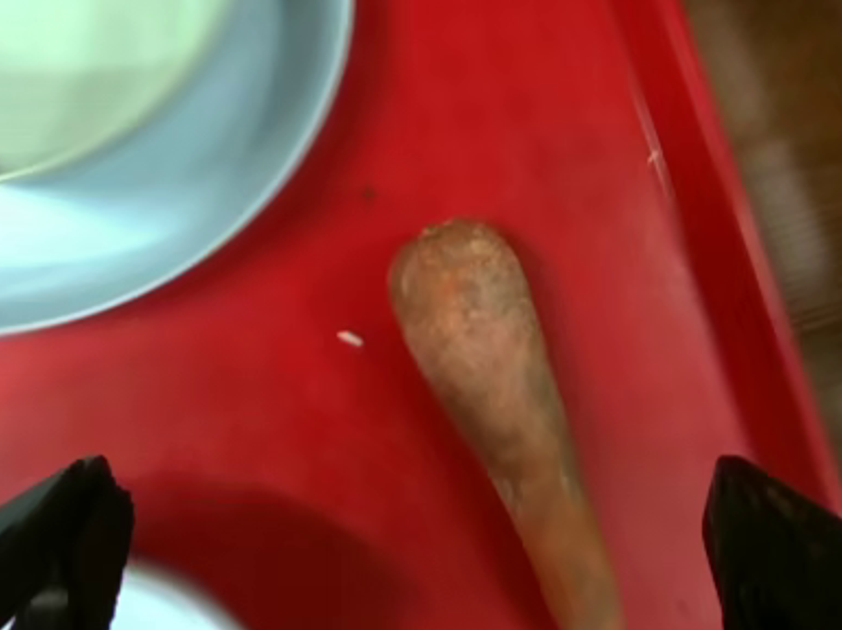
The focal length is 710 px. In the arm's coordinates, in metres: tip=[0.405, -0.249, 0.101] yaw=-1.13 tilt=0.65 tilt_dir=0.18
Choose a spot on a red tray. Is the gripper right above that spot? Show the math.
Red tray: at (318, 504)
Going straight down, the gripper lands at: (342, 427)
Gap right in the image ≈ -0.006 m
Gap up in the image ≈ -0.019 m
Image right, in the arm's axes = (cos(yaw), sin(yaw)) = (cos(-1.13), sin(-1.13)) = (0.427, -0.904)
Image up, in the arm's axes = (-sin(yaw), cos(yaw)) = (0.904, 0.427)
Move = gap right × image right + gap up × image up = -0.006 × (0.427, -0.904) + (-0.019) × (0.904, 0.427) = (-0.020, -0.003) m
Goal = tip + move = (0.405, -0.249) + (-0.020, -0.003) = (0.385, -0.252) m
Length of the move = √((-0.020)² + (-0.003)²) = 0.02022 m
Lined up (within 0.02 m)? 0.02022 ≥ 0.02, so no
